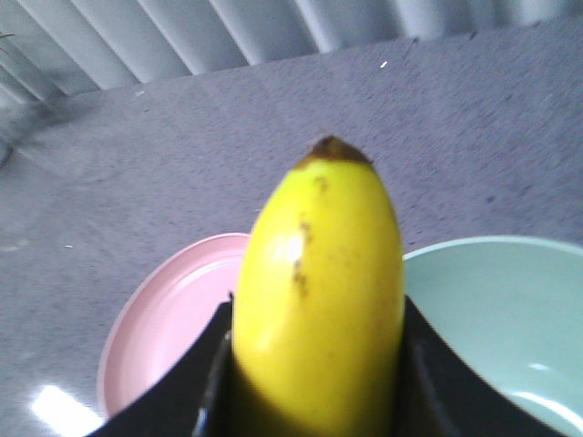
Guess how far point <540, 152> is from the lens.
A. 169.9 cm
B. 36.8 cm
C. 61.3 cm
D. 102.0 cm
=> B
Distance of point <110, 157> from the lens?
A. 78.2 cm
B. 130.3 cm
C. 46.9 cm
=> A
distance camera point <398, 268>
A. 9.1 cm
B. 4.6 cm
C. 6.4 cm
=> A
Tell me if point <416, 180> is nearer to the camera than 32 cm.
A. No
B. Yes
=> A
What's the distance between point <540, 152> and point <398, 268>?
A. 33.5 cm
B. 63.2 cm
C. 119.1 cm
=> A
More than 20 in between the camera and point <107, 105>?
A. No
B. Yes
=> B
